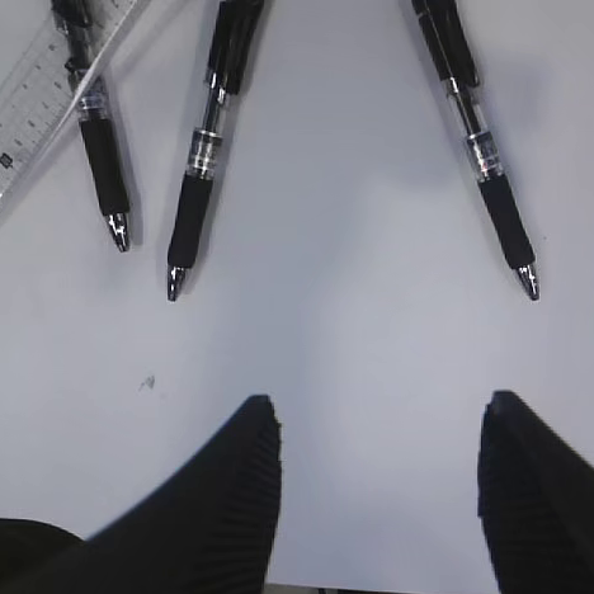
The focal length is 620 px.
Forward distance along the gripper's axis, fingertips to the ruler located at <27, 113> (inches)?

about 6.4 in

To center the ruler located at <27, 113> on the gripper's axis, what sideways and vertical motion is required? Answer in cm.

left: 13.7 cm, up: 3.0 cm

